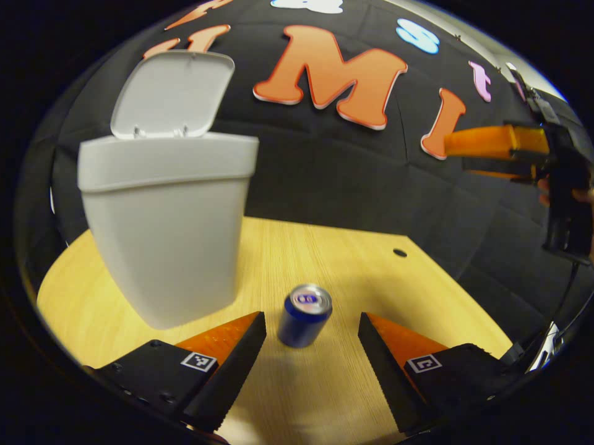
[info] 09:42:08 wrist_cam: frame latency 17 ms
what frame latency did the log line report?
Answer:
17 ms
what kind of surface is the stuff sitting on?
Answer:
it's sitting on a pale wooden tabletop.
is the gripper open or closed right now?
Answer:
the gripper is open, with a gap between its two fingers.
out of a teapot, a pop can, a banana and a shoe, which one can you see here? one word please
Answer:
can
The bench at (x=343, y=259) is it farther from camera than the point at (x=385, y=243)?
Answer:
no
